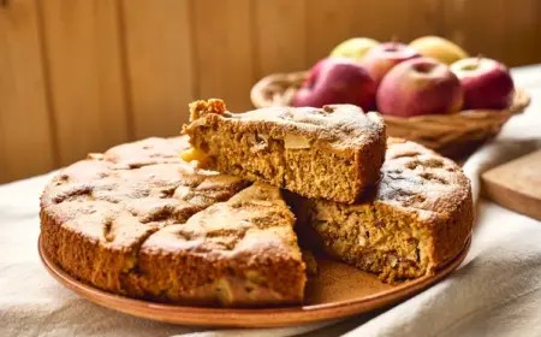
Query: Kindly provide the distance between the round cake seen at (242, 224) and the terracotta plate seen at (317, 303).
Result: 2.5 in
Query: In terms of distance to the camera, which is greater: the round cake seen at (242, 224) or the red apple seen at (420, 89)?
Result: the red apple
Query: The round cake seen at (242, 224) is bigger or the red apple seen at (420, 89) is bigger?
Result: the round cake
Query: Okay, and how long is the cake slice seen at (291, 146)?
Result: 5.0 in
